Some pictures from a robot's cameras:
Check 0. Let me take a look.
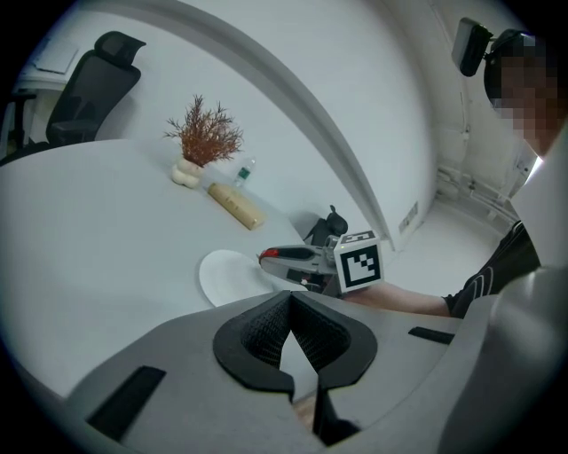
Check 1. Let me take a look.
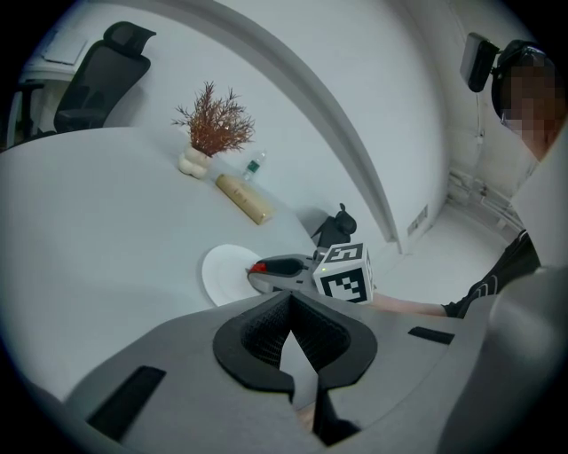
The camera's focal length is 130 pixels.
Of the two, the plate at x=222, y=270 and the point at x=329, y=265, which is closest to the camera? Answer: the point at x=329, y=265
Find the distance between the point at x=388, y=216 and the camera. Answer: approximately 1420 mm
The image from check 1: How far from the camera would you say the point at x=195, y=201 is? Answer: approximately 283 mm
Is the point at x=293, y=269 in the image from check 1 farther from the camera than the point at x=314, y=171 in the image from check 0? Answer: no
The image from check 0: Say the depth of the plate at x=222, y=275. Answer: approximately 217 mm
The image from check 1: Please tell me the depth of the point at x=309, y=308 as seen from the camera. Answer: approximately 83 mm
